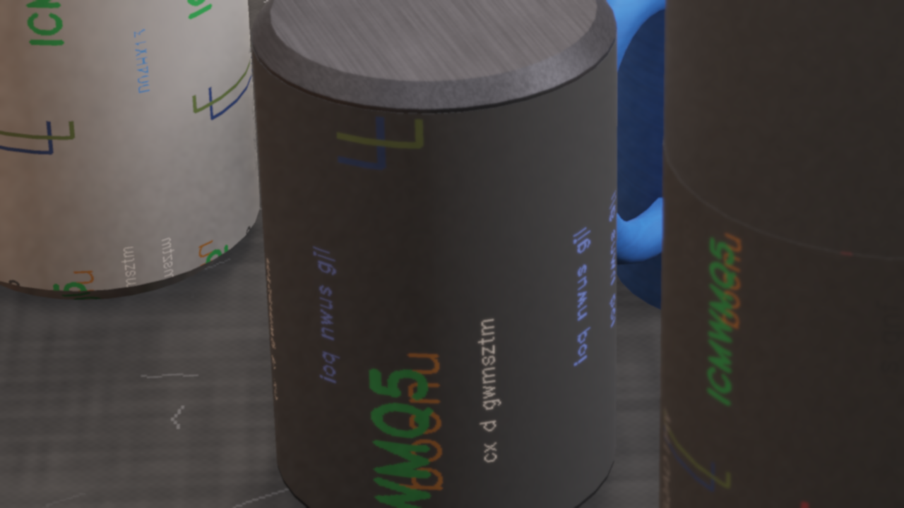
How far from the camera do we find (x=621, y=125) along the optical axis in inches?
29.29

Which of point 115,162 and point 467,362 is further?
point 115,162

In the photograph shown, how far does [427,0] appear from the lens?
647 millimetres

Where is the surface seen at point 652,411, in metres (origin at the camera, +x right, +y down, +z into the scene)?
(0.045, 0.035, 0.714)

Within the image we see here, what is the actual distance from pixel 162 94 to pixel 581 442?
14.0cm

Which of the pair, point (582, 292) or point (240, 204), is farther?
point (240, 204)

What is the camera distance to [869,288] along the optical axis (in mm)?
474

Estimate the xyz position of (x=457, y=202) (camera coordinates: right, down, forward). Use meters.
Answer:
(0.001, -0.010, 0.624)

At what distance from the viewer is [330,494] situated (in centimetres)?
66.8

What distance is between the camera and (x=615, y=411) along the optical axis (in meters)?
0.687

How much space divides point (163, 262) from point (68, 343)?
0.030 meters

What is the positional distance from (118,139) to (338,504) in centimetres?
11.8

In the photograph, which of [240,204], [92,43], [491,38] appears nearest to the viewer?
[491,38]

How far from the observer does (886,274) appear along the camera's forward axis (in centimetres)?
47.2

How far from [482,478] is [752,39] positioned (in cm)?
21.0

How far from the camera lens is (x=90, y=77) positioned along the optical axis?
728 millimetres

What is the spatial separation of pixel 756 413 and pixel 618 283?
27.1 centimetres

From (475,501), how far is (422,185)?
7.5 cm

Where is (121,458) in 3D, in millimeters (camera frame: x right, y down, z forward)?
(-73, 45, 703)

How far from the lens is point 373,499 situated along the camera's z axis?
662mm

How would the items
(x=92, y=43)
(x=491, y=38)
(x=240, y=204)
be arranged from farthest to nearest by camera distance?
(x=240, y=204), (x=92, y=43), (x=491, y=38)

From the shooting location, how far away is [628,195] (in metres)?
0.750
